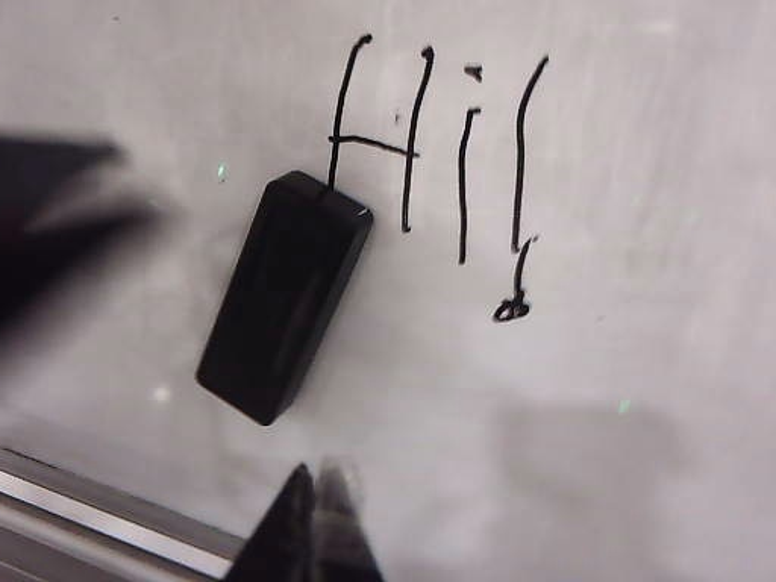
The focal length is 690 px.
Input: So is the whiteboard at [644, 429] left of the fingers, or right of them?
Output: right
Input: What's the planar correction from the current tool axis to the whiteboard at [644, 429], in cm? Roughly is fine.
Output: right by 13 cm; down by 16 cm
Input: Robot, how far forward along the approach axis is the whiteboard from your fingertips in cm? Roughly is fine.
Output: 15 cm
